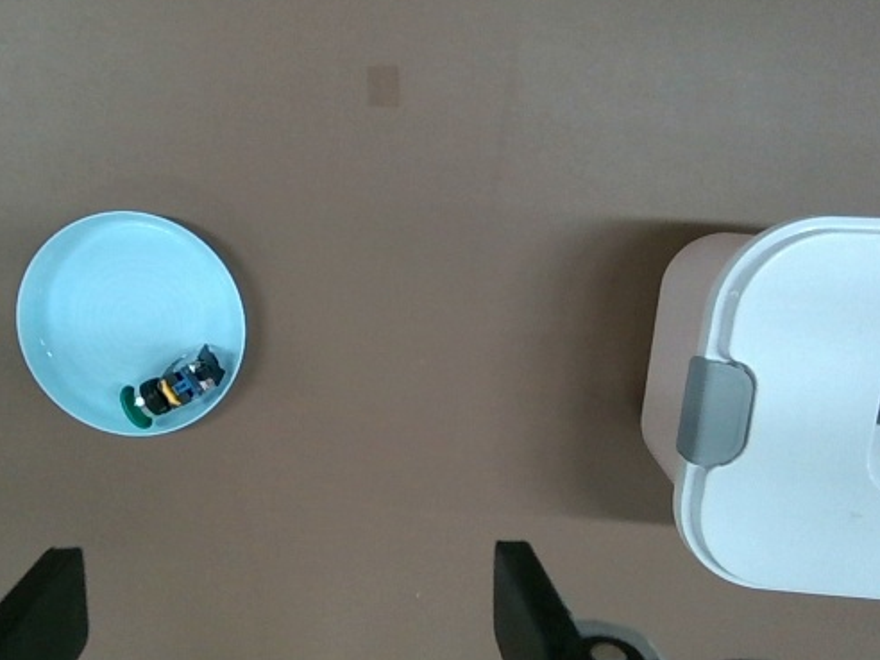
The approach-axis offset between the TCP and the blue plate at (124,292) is 40.4 cm.
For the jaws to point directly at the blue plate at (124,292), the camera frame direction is up.
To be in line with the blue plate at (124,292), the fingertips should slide 16.5 cm to the left.
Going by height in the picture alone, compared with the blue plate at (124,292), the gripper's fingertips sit lower.
